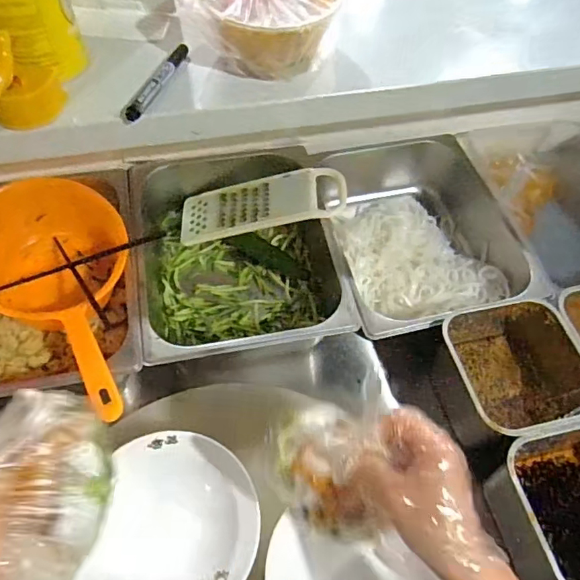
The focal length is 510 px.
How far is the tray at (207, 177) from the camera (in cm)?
72.7
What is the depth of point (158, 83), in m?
0.59
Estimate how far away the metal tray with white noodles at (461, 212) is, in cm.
76.0
